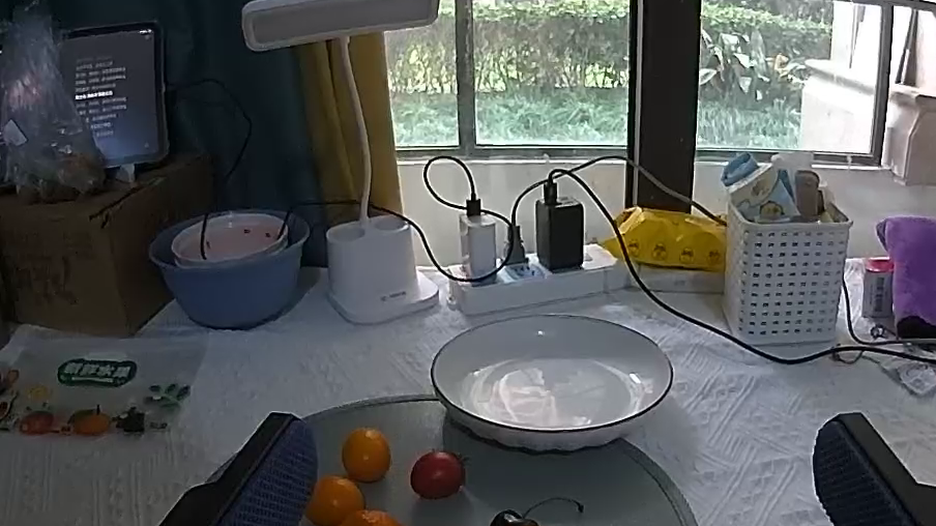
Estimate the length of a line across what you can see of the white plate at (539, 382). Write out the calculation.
Physical size ≈ 17.5 cm
Opposite edges: (432, 383), (671, 383)
Apparent size = 671 − 432 = 239 px
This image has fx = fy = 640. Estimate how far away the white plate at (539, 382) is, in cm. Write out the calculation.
Distance from the camera = focal length × physical size / apparent size = 640 × 17.5 / 239 = 46.9 cm
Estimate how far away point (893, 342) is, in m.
0.511
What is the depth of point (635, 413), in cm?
44.1
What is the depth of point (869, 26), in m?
2.067
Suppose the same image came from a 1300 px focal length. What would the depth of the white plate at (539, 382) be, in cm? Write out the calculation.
Distance from the camera = focal length × physical size / apparent size = 1300 × 17.5 / 239 = 95.2 cm
